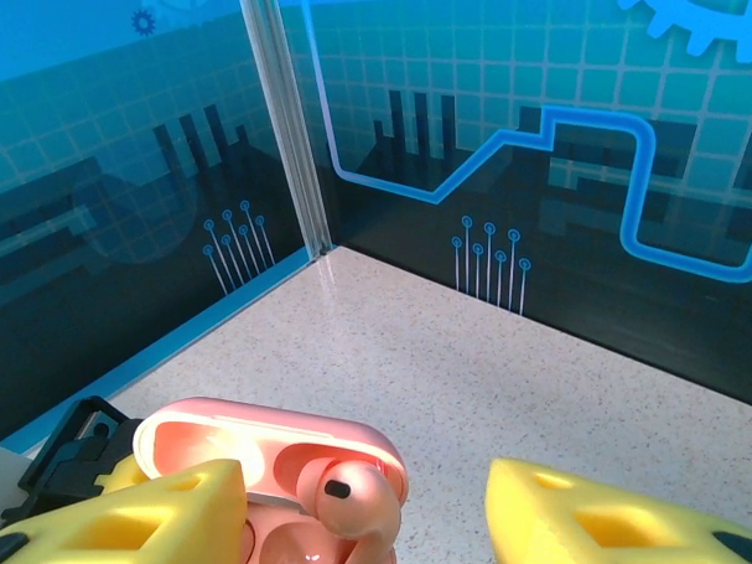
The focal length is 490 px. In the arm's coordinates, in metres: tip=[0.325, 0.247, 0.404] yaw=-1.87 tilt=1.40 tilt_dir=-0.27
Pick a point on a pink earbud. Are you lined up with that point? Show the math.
Pink earbud: at (353, 493)
Where the gripper would land, going straight down: (371, 511)
Gap right in the picture ≈ -0.003 m
Gap up in the picture ≈ 0.002 m
Picture right, in the arm's axes = (cos(yaw), sin(yaw)) = (cos(-1.87), sin(-1.87)) = (-0.295, -0.956)
Picture up, in the arm's axes = (-sin(yaw), cos(yaw)) = (0.956, -0.295)
Move = gap right · picture right + gap up · picture up = -0.003 · (-0.295, -0.956) + 0.002 · (0.956, -0.295) = (0.003, 0.002) m
Target = tip + move = (0.325, 0.247) + (0.003, 0.002) = (0.328, 0.249) m
Length of the move = √(0.003² + 0.002²) = 0.004 m
Lined up (within 0.02 m)? 0.004 < 0.02, so yes
